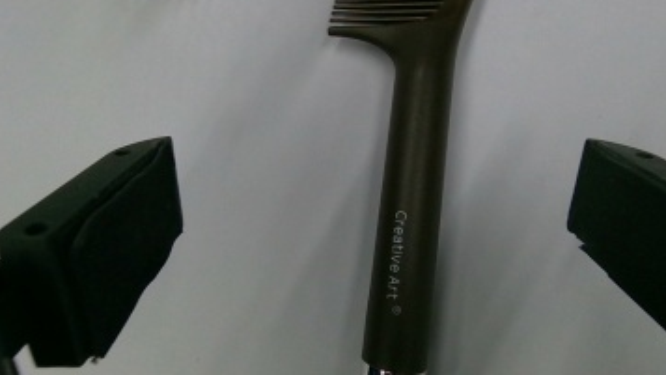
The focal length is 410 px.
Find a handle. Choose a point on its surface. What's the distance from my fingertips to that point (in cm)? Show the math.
Where the fingertips would meet: at (383, 158), depth ≈ 11.2 cm
Handle: at (409, 226), depth ≈ 11.8 cm
Forward = object depth − fingertip depth = 11.8 − 11.2 = 0.6 cm
Right of the fingertips ≈ 0.8 cm
Down from the fingertips ≈ 2.0 cm
Total distance = √(forward² + right² + down²) = √(0.6² + 0.8² + 2.0²) = 2.2 cm
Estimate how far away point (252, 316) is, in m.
0.142
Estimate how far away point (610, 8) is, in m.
0.131
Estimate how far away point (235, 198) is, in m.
0.149
